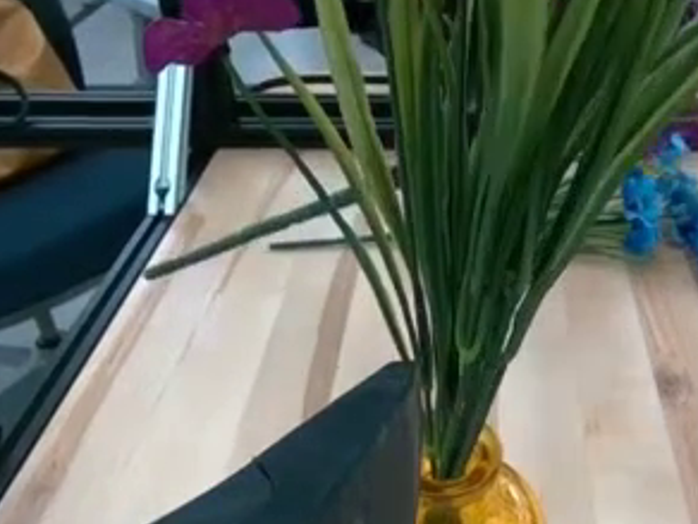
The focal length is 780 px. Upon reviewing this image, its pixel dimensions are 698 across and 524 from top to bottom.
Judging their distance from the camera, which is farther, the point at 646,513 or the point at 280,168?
the point at 280,168

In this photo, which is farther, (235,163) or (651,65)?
(235,163)

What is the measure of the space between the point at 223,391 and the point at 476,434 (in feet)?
0.831

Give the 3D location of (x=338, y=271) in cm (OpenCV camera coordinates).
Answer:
(-0.5, 0.6, 52.6)

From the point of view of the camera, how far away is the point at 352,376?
1.441 feet

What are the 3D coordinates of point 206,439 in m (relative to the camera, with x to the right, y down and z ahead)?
(-0.069, 0.090, 0.412)

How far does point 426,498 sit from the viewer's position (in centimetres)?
21.9

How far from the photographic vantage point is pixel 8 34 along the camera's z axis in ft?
4.342

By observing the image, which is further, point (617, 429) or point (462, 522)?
point (617, 429)

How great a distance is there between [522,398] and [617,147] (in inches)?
10.90

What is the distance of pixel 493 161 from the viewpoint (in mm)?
160

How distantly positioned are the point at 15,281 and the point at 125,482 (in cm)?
83.6

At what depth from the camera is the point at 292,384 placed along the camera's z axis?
0.439 m

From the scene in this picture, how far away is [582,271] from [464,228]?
347 mm

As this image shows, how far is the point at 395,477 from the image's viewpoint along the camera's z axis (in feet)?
0.288

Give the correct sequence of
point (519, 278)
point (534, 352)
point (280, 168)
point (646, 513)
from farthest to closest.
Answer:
point (280, 168) → point (534, 352) → point (646, 513) → point (519, 278)

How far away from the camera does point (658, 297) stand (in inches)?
18.37

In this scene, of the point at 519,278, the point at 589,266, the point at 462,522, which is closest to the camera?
the point at 519,278

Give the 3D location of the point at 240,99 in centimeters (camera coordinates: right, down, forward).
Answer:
(-8.8, -13.8, 68.7)

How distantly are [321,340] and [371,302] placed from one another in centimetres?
4.5

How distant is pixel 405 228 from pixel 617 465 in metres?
0.237

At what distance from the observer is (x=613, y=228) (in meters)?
0.529

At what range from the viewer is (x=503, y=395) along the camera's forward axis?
41.2 cm
